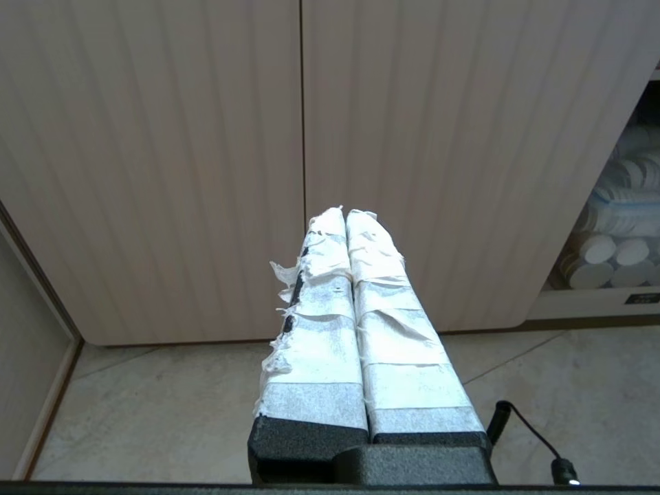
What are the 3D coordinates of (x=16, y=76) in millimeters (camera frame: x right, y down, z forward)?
(-355, -193, 486)

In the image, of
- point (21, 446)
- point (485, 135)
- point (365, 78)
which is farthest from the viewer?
point (21, 446)

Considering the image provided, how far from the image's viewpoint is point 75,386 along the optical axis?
804mm

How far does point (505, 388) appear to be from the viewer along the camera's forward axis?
2.760 ft

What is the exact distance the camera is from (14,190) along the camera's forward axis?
0.590 m

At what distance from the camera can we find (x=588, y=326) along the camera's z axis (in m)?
0.940

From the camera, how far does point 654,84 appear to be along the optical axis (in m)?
1.023

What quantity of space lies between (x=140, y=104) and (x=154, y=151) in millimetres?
63

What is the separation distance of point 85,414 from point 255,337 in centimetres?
32.9

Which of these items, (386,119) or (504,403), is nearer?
(386,119)

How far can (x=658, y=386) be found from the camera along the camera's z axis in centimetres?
85.3

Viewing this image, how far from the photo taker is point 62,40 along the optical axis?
464 mm

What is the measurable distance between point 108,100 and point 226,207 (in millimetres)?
200

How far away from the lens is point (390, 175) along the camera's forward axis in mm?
615

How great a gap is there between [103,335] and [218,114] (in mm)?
522

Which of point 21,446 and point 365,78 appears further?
point 21,446

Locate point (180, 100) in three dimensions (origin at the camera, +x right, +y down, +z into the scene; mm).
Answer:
(-176, -172, 518)

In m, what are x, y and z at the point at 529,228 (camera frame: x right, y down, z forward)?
(0.307, -0.029, 0.705)

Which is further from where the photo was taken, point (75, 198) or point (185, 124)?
point (75, 198)

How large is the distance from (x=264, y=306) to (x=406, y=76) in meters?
0.447

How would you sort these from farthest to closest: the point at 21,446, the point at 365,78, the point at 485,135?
the point at 21,446 → the point at 485,135 → the point at 365,78

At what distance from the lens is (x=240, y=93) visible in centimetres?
51.8

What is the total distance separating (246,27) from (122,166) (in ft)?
0.808
